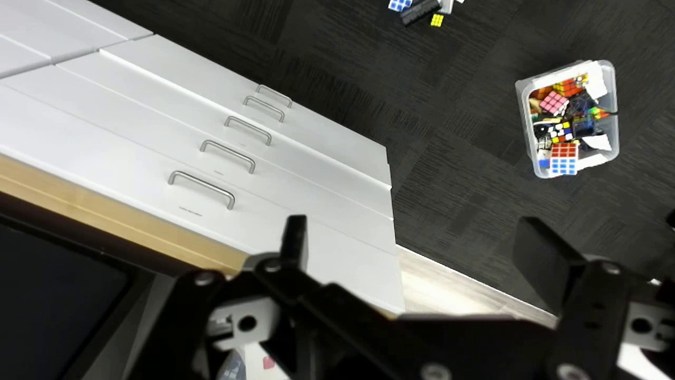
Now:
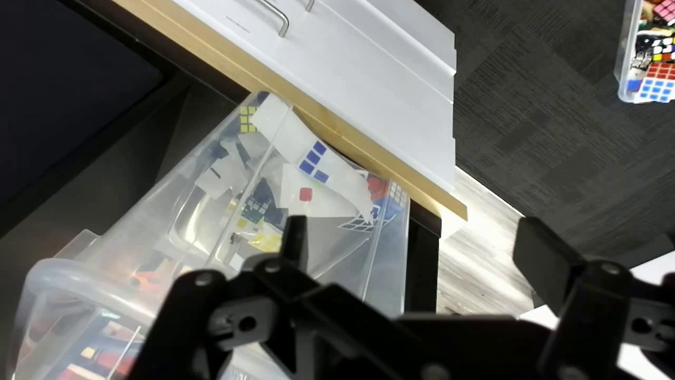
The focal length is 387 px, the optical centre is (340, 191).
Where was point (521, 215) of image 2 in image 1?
[488, 287]
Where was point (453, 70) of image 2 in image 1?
[389, 186]
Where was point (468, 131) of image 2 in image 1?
[419, 221]
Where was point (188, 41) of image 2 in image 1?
[147, 241]
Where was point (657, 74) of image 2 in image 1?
[559, 153]
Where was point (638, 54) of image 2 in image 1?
[539, 139]
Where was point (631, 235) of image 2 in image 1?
hidden
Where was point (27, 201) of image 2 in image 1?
out of view
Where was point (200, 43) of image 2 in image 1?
[158, 241]
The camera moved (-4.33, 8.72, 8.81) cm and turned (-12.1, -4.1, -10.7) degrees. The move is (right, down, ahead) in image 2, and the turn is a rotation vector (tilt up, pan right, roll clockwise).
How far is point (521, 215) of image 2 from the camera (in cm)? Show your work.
In image 1: (488, 287)
Lens distortion: small
Without the rotation = (488, 287) rotated by (12.1, 4.1, 10.7) degrees = (502, 233)
Disparity in x = 502 − 521 = -19 px
Pixels from centre = 502 − 340 = 162 px
Depth = (focal length × move right − pixels from centre × move ahead) / disparity = (387 × (-4.33) − 162 × 8.81) / (-19) = (-1675.71 − 1427.22) / (-19) = -3102.93 / (-19) = 163.3 cm
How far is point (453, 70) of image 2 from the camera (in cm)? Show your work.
In image 1: (389, 186)
Lens distortion: small
Without the rotation = (389, 186) rotated by (12.1, 4.1, 10.7) degrees = (427, 115)
Disparity in y = 115 − 70 = 45 px
Pixels from centre = 115 − 191 = -76 px
Depth = (focal length × move down − pixels from centre × move ahead) / disparity = (387 × 8.72 − (-76) × 8.81) / 45 = (3374.64 − (-669.56)) / 45 = 4044.2 / 45 = 89.9 cm
